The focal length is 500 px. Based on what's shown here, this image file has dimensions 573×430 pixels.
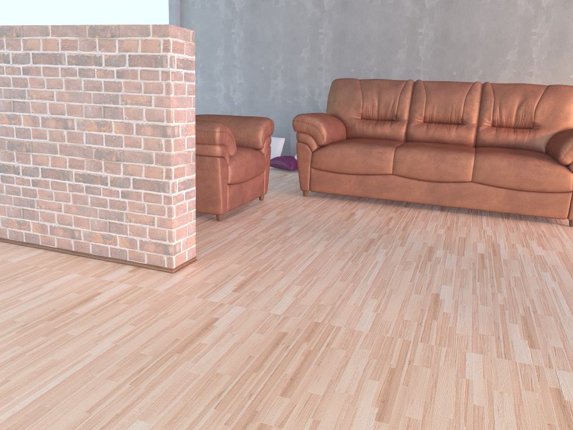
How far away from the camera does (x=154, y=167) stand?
2.16 meters

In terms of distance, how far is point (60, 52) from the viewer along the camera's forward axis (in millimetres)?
2200

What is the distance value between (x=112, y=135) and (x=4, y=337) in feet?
3.15

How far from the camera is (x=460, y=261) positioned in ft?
8.44

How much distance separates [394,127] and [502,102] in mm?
871

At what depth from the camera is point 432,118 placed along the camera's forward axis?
4193 mm

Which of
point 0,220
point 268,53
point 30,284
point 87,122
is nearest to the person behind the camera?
point 30,284

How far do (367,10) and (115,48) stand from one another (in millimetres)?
3734

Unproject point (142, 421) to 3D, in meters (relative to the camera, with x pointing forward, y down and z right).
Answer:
(1.24, 0.52, -0.36)

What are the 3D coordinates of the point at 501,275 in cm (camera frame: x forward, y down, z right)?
(238, 29, 103)

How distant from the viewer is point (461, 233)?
3.10 metres

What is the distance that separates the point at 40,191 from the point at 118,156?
511mm

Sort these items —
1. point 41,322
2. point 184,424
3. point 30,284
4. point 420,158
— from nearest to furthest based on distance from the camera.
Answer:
point 184,424 < point 41,322 < point 30,284 < point 420,158

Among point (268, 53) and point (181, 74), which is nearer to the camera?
point (181, 74)

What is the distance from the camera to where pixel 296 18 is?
5442 mm

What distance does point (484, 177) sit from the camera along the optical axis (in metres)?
3.48

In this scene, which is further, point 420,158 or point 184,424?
point 420,158

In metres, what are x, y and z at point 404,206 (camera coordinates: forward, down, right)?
(3.81, -0.07, 0.90)

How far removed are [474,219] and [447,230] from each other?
0.44 m

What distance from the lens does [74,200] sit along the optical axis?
235 cm

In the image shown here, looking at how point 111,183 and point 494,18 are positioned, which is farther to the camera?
point 494,18

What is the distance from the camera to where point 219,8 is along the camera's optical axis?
5724 millimetres

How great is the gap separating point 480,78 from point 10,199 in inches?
170
